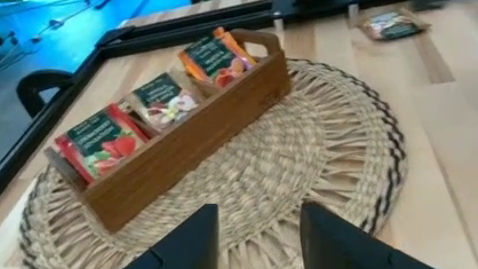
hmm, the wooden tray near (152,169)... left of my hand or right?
Left.
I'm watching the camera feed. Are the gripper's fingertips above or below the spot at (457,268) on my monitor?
Above.
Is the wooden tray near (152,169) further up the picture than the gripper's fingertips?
Yes.
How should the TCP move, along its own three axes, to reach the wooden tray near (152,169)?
Left 7.6 cm, down 6.5 cm, forward 20.2 cm.
